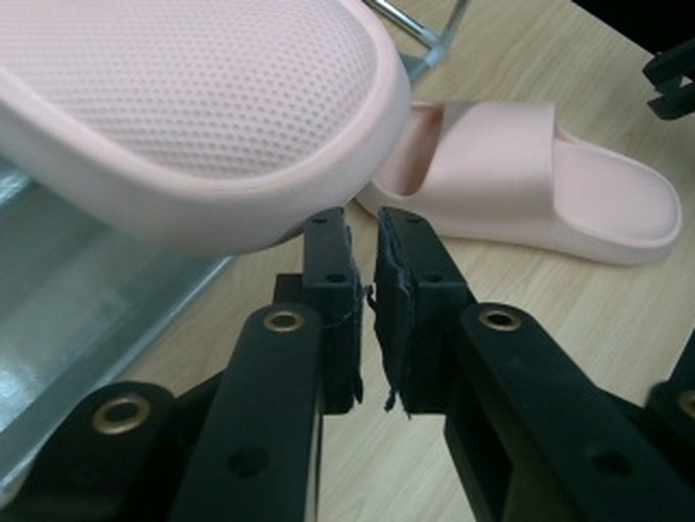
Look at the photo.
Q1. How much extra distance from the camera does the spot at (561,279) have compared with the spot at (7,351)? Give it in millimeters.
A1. 80 millimeters.

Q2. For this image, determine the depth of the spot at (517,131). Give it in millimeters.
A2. 307 millimeters.

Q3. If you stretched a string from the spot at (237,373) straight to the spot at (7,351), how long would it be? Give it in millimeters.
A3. 291 millimeters.

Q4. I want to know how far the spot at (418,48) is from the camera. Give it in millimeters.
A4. 417 millimeters.

